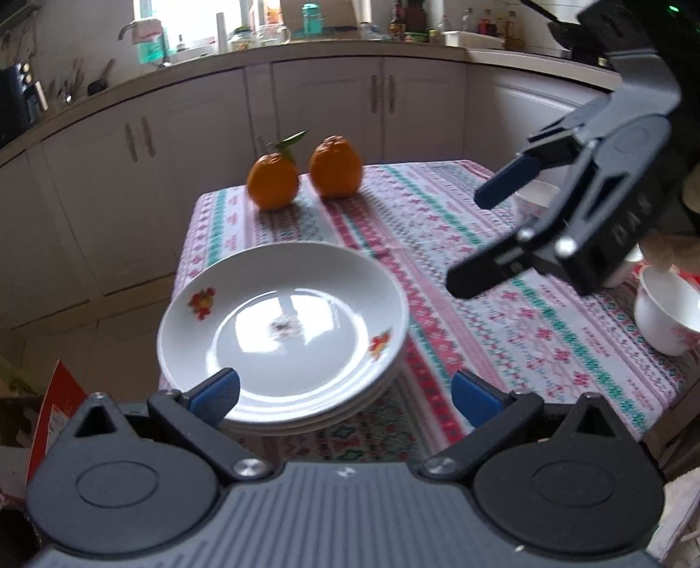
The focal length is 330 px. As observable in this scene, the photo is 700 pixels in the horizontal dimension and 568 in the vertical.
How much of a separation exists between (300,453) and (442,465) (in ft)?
0.51

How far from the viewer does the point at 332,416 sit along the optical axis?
17.3 centimetres

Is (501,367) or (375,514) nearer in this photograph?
(375,514)

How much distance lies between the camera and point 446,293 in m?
0.30

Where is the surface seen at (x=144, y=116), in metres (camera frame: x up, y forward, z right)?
(0.531, 0.774, -0.636)

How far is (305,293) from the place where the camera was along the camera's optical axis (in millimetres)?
287

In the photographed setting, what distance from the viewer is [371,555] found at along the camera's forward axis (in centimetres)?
3.4

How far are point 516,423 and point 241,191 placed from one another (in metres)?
0.54

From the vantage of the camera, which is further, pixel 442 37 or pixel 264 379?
pixel 442 37

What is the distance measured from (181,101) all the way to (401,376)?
1.02m

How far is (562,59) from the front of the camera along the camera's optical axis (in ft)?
1.97

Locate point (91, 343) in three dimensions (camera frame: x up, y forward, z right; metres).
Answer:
(-0.229, 0.984, -1.025)

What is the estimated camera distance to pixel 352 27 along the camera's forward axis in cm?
116.0

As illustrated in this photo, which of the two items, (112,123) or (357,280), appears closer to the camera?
(357,280)

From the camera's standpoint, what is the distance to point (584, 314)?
27.2 centimetres

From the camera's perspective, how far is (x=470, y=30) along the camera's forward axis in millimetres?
1079

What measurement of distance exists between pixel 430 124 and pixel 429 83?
17.2cm

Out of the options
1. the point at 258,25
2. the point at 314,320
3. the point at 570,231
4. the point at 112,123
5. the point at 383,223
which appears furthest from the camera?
the point at 258,25

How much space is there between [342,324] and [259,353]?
69 millimetres

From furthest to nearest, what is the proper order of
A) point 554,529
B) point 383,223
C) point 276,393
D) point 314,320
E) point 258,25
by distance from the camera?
point 258,25
point 383,223
point 314,320
point 276,393
point 554,529

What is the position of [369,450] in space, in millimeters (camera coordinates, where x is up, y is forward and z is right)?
(-105, 188, 13)

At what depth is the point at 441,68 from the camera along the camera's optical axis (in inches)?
39.49

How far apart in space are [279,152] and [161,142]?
70.2 cm
